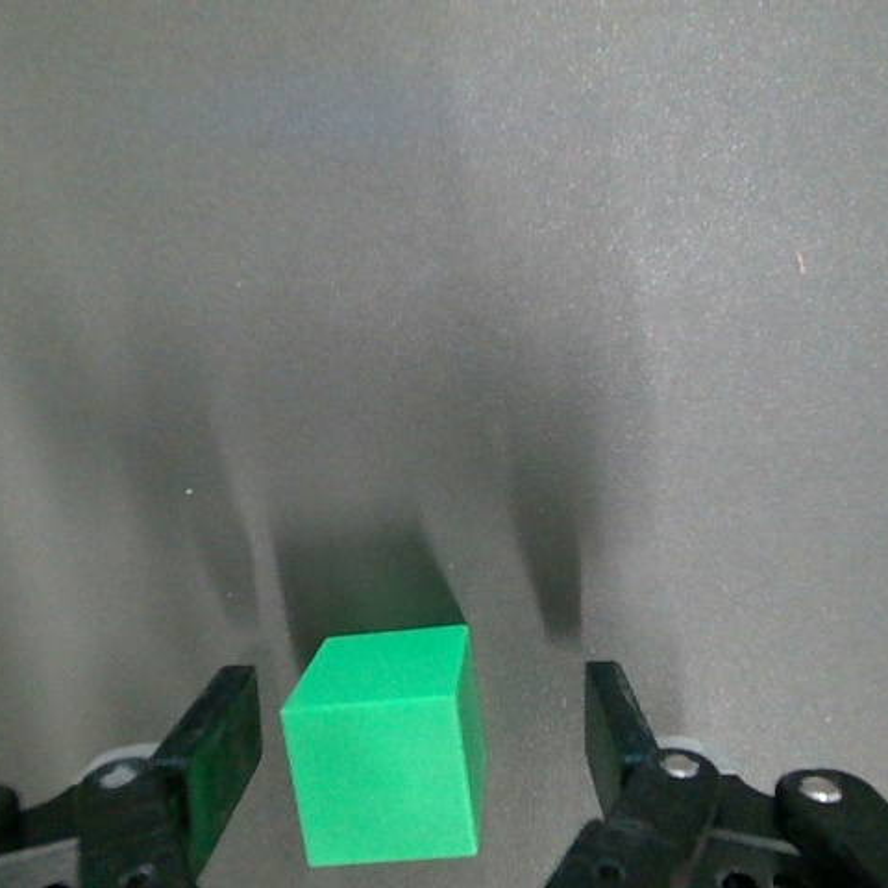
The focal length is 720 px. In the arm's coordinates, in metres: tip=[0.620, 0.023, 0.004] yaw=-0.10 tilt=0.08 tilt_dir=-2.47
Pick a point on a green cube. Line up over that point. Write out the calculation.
Green cube: at (382, 722)
Going straight down, the gripper lands at: (423, 723)
Gap right in the image ~ -0.005 m
Gap up in the image ~ 0.014 m
Image right, in the arm's axes = (cos(yaw), sin(yaw)) = (cos(-0.10), sin(-0.10)) = (0.995, -0.100)
Image up, in the arm's axes = (-sin(yaw), cos(yaw)) = (0.100, 0.995)
Move = gap right * image right + gap up * image up = -0.005 * (0.995, -0.100) + 0.014 * (0.100, 0.995) = (-0.004, 0.014) m
Goal = tip + move = (0.620, 0.023) + (-0.004, 0.014) = (0.616, 0.037) m
Length of the move = sqrt((-0.004)**2 + 0.014**2) = 0.015 m
Lined up to begin with (within 0.02 m)? 0.015 < 0.02, so yes
